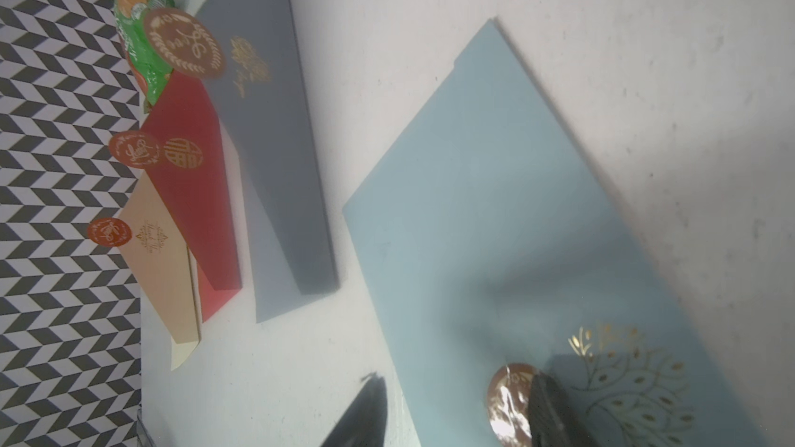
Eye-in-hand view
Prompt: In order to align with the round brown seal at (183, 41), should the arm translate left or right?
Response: left

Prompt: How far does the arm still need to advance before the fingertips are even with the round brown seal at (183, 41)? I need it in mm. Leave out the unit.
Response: 95

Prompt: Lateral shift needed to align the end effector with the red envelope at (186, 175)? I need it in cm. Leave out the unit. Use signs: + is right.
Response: -20.1

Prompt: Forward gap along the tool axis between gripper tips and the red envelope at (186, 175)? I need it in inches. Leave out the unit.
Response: 6.6

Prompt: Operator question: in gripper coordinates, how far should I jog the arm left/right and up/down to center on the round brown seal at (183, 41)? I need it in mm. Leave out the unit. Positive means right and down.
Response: [-117, -88]

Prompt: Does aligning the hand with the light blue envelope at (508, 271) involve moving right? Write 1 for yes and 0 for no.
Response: 1

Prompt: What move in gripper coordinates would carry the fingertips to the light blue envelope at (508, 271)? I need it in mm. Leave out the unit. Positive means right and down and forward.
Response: [21, -26, 21]

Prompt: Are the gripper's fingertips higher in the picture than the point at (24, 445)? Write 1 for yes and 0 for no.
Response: 1

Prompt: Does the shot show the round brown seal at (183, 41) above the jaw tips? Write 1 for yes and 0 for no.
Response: 1

